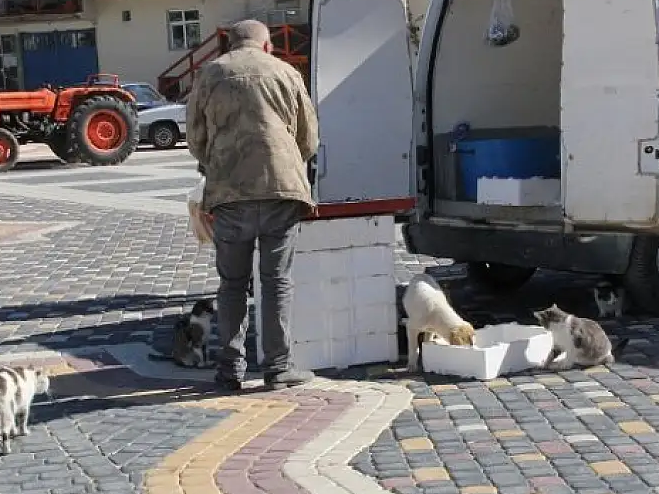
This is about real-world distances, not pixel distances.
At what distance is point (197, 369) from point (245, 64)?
6.22 ft

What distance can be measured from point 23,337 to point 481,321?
308cm

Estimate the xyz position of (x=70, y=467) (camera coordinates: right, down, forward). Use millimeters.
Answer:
(-1125, 958, 6003)

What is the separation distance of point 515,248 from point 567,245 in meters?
0.44

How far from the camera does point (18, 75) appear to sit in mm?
47593

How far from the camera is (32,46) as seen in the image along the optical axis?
155 ft

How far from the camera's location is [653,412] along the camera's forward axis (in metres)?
6.51

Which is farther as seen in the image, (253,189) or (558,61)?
(558,61)

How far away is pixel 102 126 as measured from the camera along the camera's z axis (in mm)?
26435

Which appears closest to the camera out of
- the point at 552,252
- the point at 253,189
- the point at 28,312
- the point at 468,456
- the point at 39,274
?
the point at 468,456

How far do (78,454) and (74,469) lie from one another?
0.24 meters

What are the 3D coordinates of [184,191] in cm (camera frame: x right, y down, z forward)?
(-208, -80, 1984)

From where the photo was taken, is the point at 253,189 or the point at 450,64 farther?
the point at 450,64

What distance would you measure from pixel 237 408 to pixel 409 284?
1.55 meters

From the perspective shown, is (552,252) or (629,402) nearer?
(629,402)

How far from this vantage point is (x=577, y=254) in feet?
27.8

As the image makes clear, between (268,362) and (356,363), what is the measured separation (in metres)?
0.74

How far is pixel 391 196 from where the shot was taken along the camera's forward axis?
29.2ft

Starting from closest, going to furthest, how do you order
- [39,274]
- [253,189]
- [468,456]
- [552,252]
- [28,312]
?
1. [468,456]
2. [253,189]
3. [552,252]
4. [28,312]
5. [39,274]

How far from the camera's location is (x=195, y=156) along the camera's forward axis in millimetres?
7242

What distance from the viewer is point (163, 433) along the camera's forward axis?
649cm

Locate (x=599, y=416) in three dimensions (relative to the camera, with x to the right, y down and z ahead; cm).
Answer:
(128, 80, 647)

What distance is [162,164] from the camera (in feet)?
87.6
